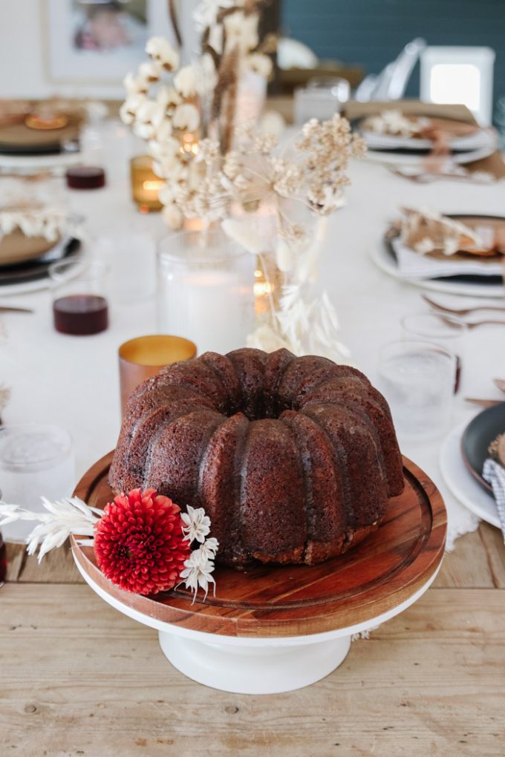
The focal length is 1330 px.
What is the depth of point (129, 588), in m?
1.10
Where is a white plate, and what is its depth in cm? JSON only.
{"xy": [428, 144], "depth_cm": 246.0}
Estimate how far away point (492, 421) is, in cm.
144.0
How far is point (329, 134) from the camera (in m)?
1.44
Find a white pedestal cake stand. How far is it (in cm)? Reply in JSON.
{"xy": [284, 597], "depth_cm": 111.9}
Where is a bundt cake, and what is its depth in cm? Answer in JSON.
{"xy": [266, 453], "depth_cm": 112.8}
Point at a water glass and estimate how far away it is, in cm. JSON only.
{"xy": [418, 387], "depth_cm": 146.4}
